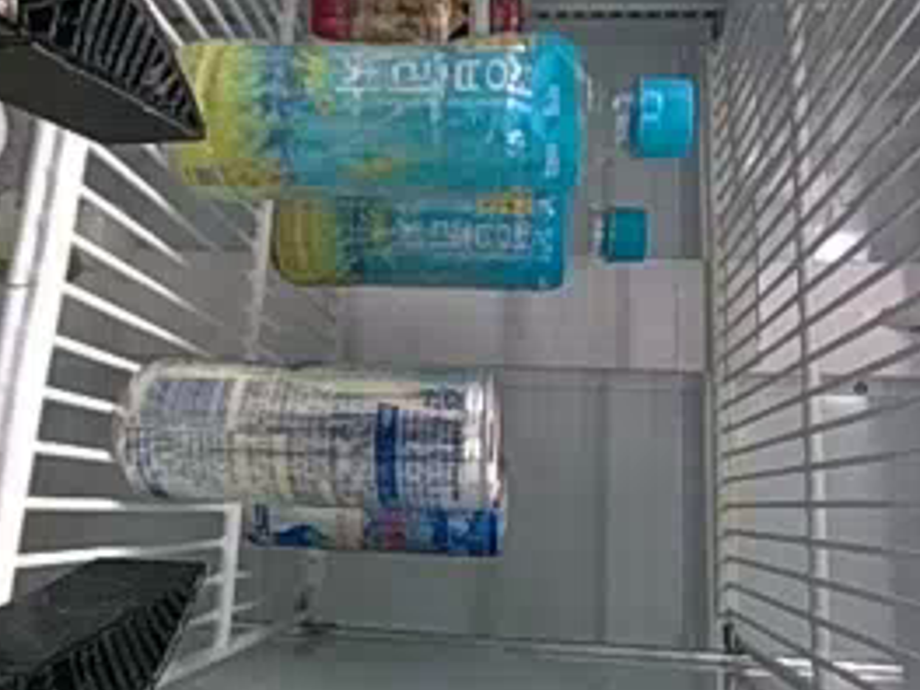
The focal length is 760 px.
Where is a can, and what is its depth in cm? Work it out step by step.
Pixel: (253, 432)
Edge pixels: (113, 428), (497, 443)
Apparent span = √((497 − 113)² + (443 − 428)²) = 384 px
Actual span ≈ 13.4 cm
Depth = focal length × actual span / apparent span = 760 × 13.4 / 384 = 26.5 cm
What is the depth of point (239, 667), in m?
0.386
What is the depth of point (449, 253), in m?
0.405
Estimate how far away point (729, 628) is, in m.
0.477
